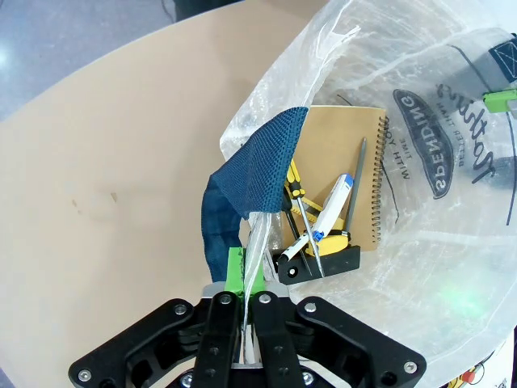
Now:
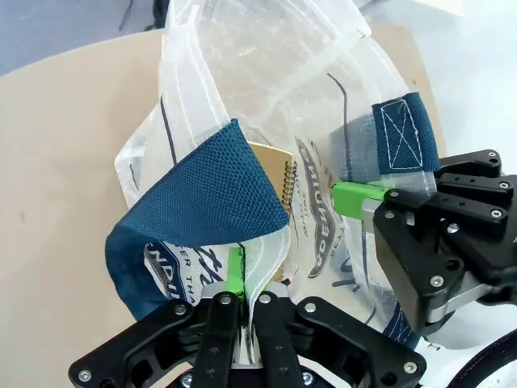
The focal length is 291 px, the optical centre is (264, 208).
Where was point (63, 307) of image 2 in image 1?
[165, 274]
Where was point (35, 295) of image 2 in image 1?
[134, 268]
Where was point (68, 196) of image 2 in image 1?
[158, 166]
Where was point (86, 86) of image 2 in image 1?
[155, 68]
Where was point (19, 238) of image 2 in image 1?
[112, 216]
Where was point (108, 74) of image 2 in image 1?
[174, 54]
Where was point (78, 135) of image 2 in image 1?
[158, 110]
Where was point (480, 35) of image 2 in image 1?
out of view
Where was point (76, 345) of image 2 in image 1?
hidden
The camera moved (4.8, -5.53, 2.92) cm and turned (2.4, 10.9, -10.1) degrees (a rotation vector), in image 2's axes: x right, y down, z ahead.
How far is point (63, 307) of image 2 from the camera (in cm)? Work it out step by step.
Match in image 1: (165, 274)
Lens distortion: too large to triangulate
Estimated depth ≈ 29.8 cm
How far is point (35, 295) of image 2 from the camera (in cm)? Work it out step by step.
Match in image 1: (134, 268)
Lens distortion: too large to triangulate
Estimated depth ≈ 28.2 cm
